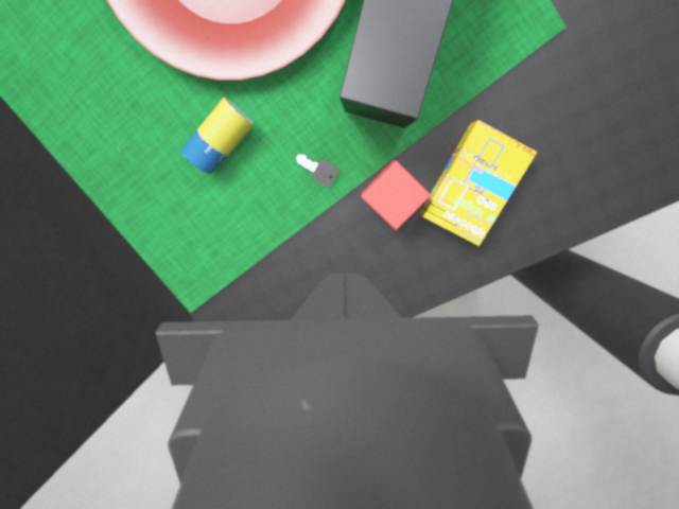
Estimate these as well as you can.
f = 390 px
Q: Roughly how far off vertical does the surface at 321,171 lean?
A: ~90 deg
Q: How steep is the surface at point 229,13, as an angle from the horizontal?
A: ~0 deg
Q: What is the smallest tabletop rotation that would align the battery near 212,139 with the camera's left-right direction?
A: ~46 deg
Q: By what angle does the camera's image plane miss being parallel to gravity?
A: ~76 deg
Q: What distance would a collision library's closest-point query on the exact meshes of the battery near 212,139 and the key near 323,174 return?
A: ~5 centimetres
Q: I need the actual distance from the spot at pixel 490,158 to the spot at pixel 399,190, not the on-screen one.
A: ~9 centimetres
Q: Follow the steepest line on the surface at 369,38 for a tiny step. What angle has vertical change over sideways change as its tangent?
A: ~0 deg
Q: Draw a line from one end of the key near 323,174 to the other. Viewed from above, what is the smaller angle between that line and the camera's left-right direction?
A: ~31 deg
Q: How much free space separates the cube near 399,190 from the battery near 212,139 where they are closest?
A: ~12 centimetres
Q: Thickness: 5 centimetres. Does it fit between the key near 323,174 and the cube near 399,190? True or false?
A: false
